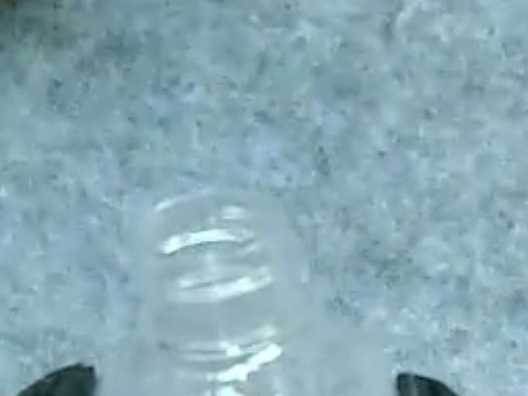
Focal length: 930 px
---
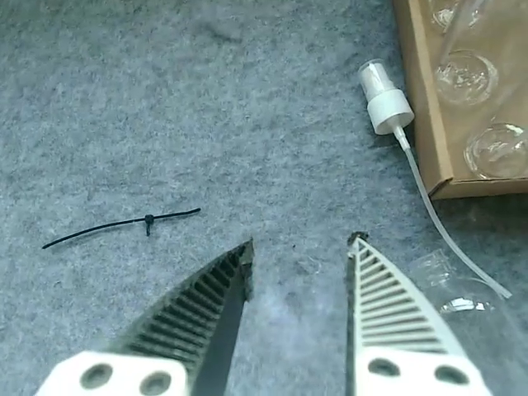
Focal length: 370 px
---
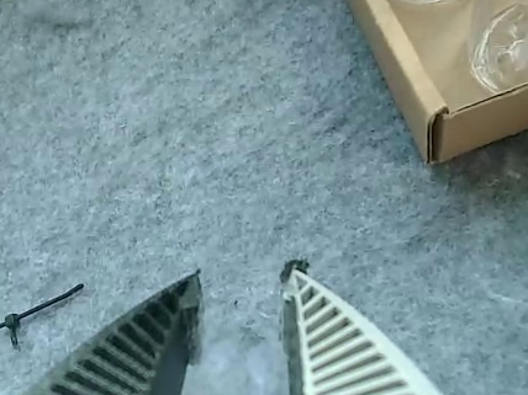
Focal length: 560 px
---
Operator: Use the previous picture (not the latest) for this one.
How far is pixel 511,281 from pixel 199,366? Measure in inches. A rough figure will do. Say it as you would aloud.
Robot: Seven inches
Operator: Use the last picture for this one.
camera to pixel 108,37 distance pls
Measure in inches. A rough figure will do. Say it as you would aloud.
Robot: Ten inches
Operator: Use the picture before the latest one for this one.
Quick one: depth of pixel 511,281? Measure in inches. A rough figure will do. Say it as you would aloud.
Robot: Eight inches
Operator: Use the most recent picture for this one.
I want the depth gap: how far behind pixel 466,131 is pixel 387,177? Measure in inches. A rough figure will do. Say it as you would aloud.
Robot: One inch
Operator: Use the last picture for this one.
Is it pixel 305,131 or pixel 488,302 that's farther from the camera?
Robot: Pixel 305,131
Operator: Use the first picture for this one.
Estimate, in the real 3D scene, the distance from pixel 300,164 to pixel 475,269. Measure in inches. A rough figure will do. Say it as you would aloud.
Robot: Two inches
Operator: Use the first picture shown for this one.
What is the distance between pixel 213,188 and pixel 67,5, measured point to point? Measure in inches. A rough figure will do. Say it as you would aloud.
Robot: Two inches
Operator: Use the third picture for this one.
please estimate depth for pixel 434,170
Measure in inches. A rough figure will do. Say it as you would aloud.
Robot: Eight inches
